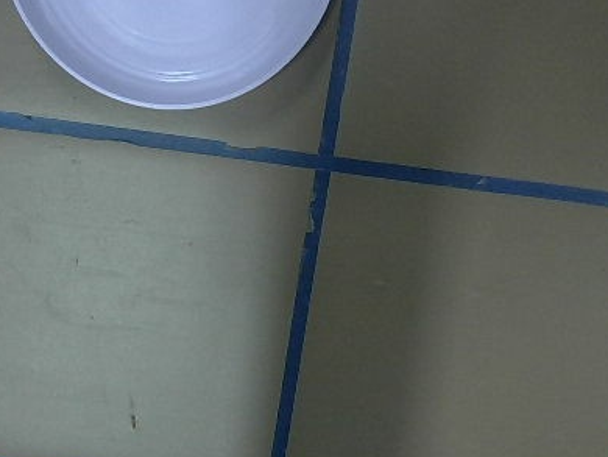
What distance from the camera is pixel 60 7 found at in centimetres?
42.5

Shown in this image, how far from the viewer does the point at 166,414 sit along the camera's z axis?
495 millimetres

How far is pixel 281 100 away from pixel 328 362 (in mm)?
179

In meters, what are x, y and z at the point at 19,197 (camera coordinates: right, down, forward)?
(-0.186, -0.020, 0.458)

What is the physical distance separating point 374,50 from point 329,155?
0.231 feet

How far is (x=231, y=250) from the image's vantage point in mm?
476

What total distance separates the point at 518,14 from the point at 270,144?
0.172m

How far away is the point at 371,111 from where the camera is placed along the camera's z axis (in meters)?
0.465

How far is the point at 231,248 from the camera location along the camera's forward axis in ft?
1.562

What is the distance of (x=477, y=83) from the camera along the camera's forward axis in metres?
0.467

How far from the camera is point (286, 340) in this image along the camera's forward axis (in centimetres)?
49.1

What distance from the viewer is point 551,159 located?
0.481 meters

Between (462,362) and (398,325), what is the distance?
0.052 m

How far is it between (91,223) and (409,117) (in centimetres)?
21.7

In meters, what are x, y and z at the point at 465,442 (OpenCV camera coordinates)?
(0.111, 0.148, 0.515)

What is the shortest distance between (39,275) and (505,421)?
13.13 inches

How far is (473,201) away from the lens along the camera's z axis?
1.582ft

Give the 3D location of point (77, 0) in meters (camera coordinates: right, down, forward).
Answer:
(-0.138, -0.139, 0.428)

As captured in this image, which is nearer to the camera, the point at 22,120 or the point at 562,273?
the point at 22,120

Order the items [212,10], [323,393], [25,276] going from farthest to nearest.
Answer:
[323,393] → [25,276] → [212,10]

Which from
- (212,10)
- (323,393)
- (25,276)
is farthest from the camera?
(323,393)

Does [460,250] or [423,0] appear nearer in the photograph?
[423,0]

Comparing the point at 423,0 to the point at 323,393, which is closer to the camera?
the point at 423,0
